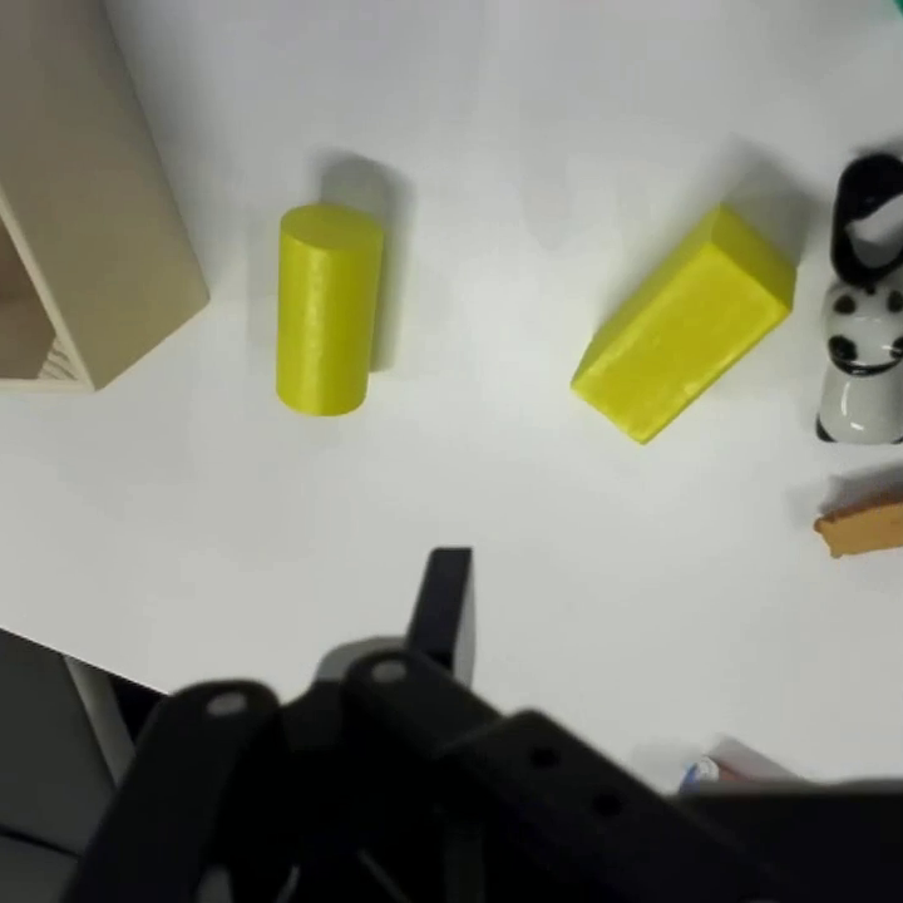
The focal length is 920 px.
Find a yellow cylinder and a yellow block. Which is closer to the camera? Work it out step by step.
Yellow cylinder: pixel (327, 310), depth ≈ 27.9 cm
Yellow block: pixel (685, 326), depth ≈ 24.9 cm
Comparison: 24.9 < 27.9
Closer to the camera: yellow block
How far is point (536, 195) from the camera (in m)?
0.269
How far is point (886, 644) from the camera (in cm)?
33.6
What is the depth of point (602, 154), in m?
0.256
